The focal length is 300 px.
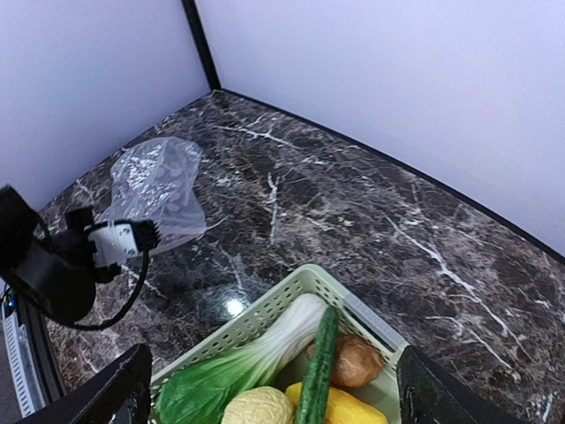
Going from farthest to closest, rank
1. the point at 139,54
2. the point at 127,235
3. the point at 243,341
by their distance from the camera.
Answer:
1. the point at 139,54
2. the point at 243,341
3. the point at 127,235

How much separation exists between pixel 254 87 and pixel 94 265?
662 mm

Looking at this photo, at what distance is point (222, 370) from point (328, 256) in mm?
230

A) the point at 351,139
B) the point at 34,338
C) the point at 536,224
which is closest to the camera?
the point at 536,224

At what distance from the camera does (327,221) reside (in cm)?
48.5

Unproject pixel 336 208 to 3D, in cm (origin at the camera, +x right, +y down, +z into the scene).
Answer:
(10.4, -0.6, 49.7)

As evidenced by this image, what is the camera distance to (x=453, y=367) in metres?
0.298

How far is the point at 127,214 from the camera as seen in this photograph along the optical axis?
49.8cm

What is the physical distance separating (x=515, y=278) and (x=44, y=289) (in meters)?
0.581

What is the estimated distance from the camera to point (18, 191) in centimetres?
64.6

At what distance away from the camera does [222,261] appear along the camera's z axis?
47.0 cm

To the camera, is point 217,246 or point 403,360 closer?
point 403,360

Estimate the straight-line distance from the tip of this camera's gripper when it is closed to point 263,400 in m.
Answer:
0.197

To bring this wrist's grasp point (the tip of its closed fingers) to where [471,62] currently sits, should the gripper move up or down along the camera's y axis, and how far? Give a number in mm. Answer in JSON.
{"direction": "up", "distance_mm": 267}

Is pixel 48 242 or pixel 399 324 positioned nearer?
pixel 48 242

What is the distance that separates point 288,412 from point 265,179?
1.371 feet

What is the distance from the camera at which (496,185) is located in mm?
412

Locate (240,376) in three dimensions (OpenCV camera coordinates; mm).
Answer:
(-36, 172, 285)

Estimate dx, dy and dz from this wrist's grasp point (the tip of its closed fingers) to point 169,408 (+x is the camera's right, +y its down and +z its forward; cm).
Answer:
(-10.8, 15.0, 16.1)

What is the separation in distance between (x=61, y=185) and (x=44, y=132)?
171mm

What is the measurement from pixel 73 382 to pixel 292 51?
762 mm

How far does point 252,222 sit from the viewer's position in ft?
1.680

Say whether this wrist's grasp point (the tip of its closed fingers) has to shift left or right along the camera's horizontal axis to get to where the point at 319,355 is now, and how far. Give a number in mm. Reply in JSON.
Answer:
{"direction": "right", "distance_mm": 43}

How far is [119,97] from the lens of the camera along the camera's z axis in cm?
75.5

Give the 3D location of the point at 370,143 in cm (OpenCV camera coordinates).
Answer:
(20.0, -14.4, 60.1)

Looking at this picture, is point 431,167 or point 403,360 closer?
point 403,360

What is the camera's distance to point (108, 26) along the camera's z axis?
624 mm
